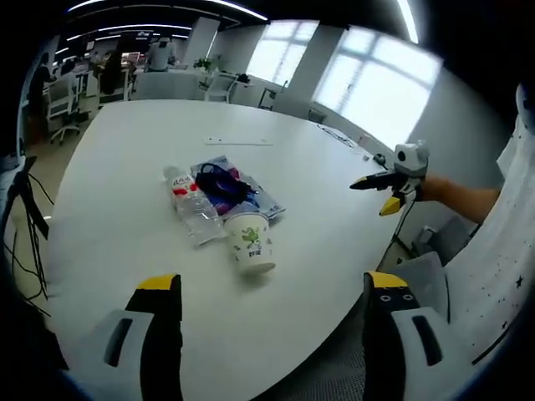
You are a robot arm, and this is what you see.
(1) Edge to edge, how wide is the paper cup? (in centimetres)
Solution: 6
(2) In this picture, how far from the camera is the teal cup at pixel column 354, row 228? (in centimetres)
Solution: no teal cup in view
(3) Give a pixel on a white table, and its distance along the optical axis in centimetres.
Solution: column 125, row 251, 19cm
